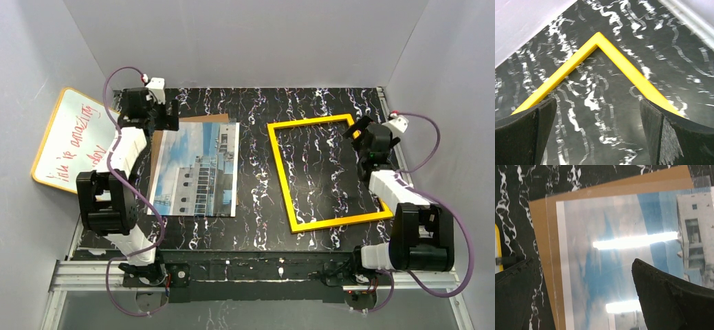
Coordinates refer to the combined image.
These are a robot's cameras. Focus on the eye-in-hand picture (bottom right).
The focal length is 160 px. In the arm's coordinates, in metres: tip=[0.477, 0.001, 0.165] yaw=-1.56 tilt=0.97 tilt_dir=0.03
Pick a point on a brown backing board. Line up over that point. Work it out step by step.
Brown backing board: pixel (654, 178)
Going straight down, the gripper lands at: (586, 259)
Gap right in the picture ~ 0.127 m
Gap up in the picture ~ 0.149 m
Picture right, in the arm's axes = (cos(yaw), sin(yaw)) = (cos(-1.56), sin(-1.56)) = (0.011, -1.000)
Picture up, in the arm's axes = (-sin(yaw), cos(yaw)) = (1.000, 0.011)
Move = gap right * picture right + gap up * picture up = 0.127 * (0.011, -1.000) + 0.149 * (1.000, 0.011) = (0.150, -0.125) m
New position = tip + move = (0.477, 0.001) + (0.150, -0.125) = (0.627, -0.124) m
Distance to move = sqrt(0.150**2 + (-0.125)**2) = 0.195 m
Lined up before moving (within 0.02 m)? 0.195 >= 0.02, so no
